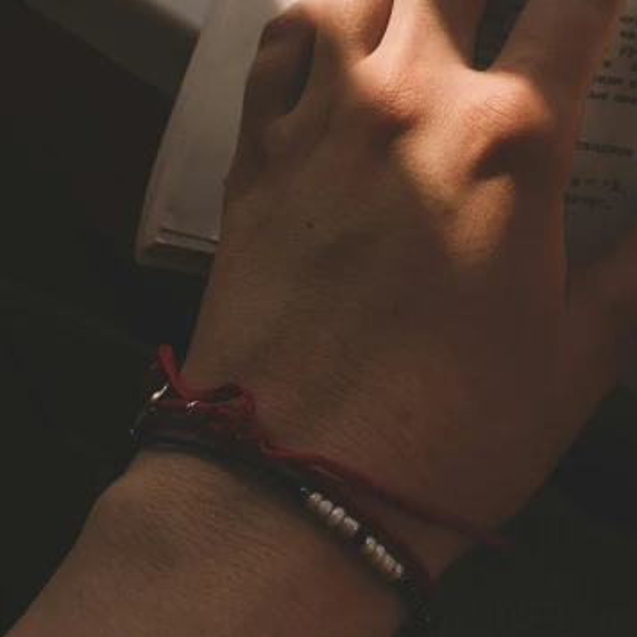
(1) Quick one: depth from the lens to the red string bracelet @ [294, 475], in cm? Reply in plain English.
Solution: The red string bracelet @ [294, 475] sits 30.1 centimeters from the camera.
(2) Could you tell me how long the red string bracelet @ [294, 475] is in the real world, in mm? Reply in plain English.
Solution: Physically, the red string bracelet @ [294, 475] is about 75 millimeters in length.
